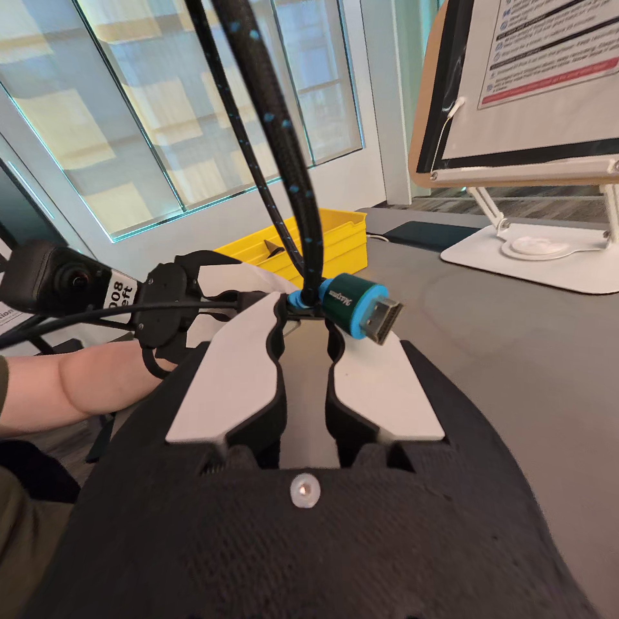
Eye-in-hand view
Question: What distance separates the spot at pixel 240,230 from the camera?
A) 171 cm
B) 285 cm
Answer: B) 285 cm

Question: What depth would a depth sensor at the camera report for the spot at pixel 229,179?
A) 57 cm
B) 26 cm
C) 124 cm
D) 267 cm
Answer: D) 267 cm

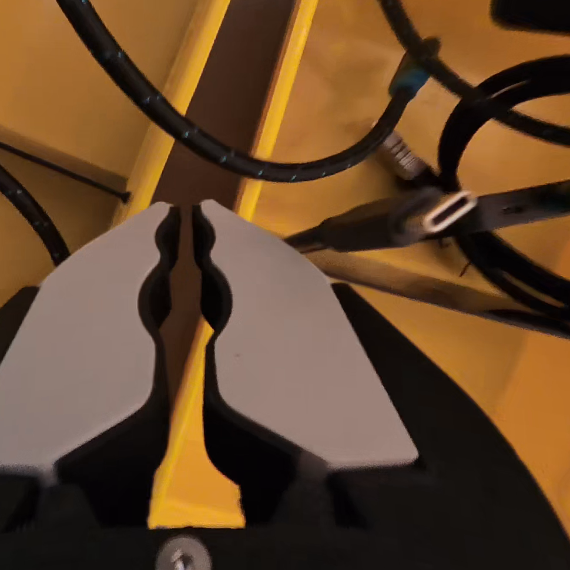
Question: What distance separates the spot at pixel 195,57 from the camera?
A) 23 cm
B) 15 cm
C) 36 cm
Answer: B) 15 cm

Question: What depth would a depth sensor at the camera report for the spot at pixel 357,198?
A) 27 cm
B) 18 cm
C) 13 cm
Answer: A) 27 cm

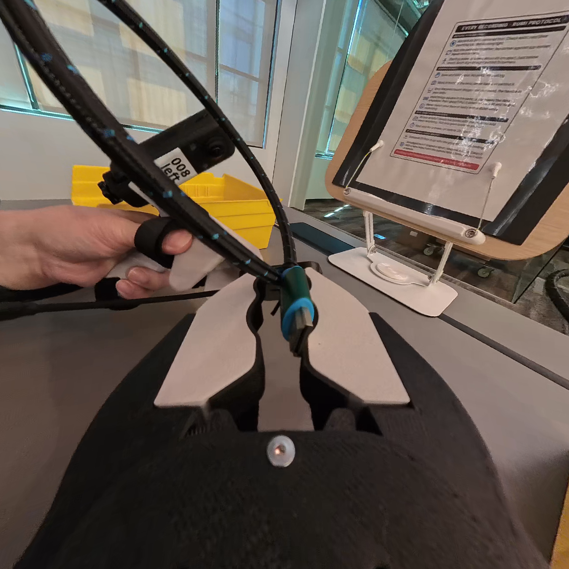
Question: What distance separates the spot at pixel 81,44 from the camera?
A) 86 cm
B) 41 cm
C) 184 cm
Answer: C) 184 cm

Question: What depth would a depth sensor at the camera report for the spot at pixel 164,176?
A) 6 cm
B) 4 cm
Answer: A) 6 cm

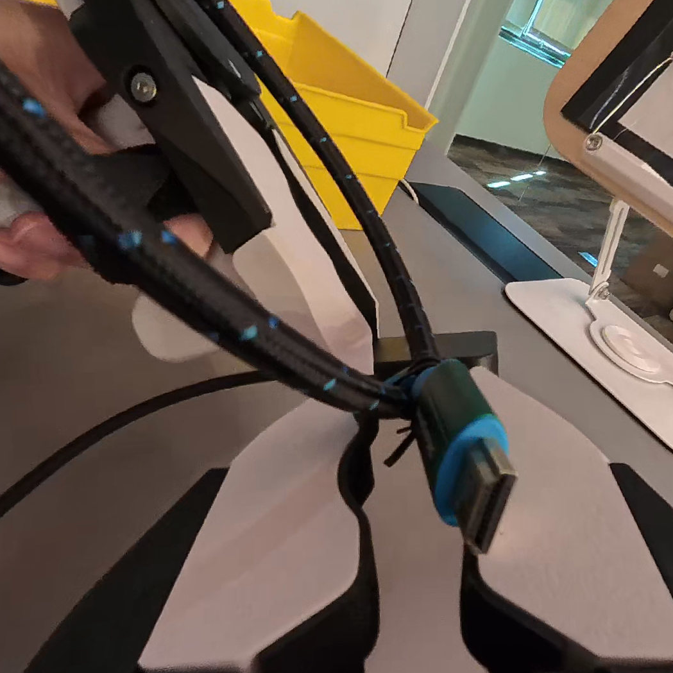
Question: What distance separates the spot at pixel 169,192 from the camera?
A) 15 cm
B) 9 cm
Answer: A) 15 cm

Question: What depth would a depth sensor at the camera report for the spot at pixel 647,294?
A) 119 cm
B) 466 cm
C) 295 cm
D) 188 cm
Answer: C) 295 cm

